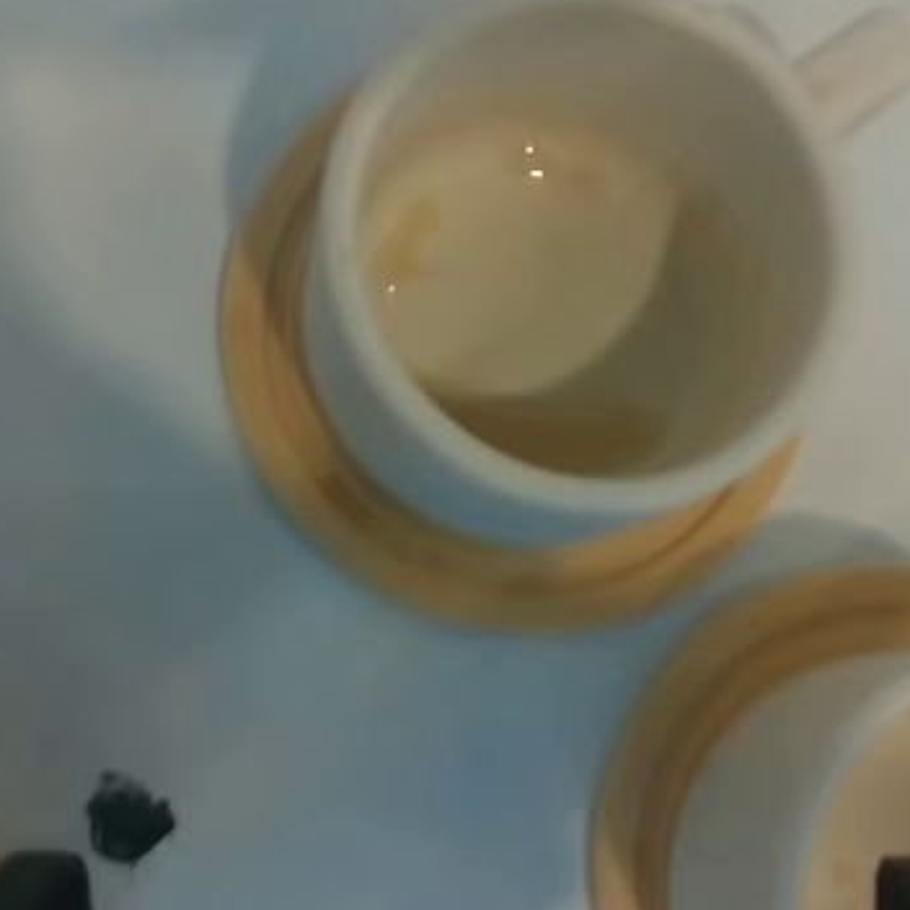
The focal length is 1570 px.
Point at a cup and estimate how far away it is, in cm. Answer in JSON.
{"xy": [575, 314], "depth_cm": 18.9}
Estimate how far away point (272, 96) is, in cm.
19.3
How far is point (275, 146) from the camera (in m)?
0.192
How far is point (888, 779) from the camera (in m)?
0.191
